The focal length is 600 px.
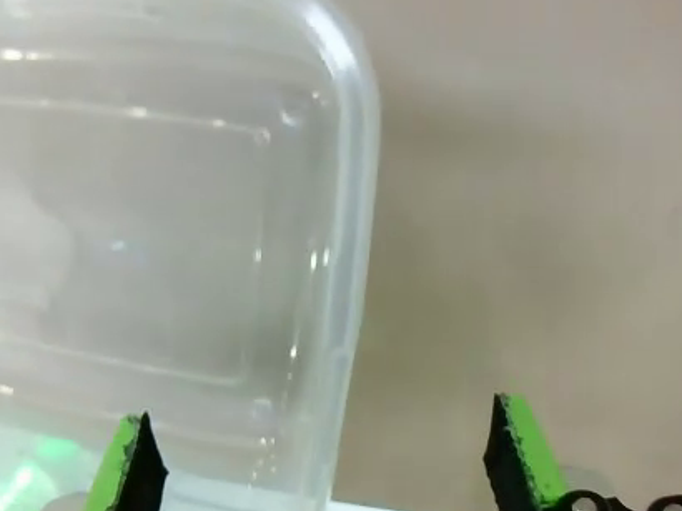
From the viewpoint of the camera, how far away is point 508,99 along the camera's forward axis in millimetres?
212

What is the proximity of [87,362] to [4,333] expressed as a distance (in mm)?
51

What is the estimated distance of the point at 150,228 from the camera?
24.3cm

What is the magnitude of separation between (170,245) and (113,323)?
0.049 m

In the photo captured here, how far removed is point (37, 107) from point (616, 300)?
25.7cm

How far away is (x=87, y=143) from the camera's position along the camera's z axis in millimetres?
237

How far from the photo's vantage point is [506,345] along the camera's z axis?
236 mm

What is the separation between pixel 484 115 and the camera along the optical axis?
21.4 cm

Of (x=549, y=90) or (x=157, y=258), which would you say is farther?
(x=157, y=258)

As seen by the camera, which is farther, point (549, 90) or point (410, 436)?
point (410, 436)

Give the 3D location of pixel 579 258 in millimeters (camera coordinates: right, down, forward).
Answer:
(93, 1, 223)

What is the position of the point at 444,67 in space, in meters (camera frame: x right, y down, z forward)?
(0.038, -0.069, 0.212)

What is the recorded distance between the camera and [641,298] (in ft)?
0.731

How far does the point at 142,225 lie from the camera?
243mm

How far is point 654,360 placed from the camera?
228 mm

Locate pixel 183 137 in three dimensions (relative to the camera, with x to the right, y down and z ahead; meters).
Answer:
(-0.062, -0.047, 0.232)

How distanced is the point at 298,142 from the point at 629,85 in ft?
0.421

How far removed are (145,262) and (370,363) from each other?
0.341 ft

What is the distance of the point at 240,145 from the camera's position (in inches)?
9.04

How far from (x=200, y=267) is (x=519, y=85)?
0.476ft
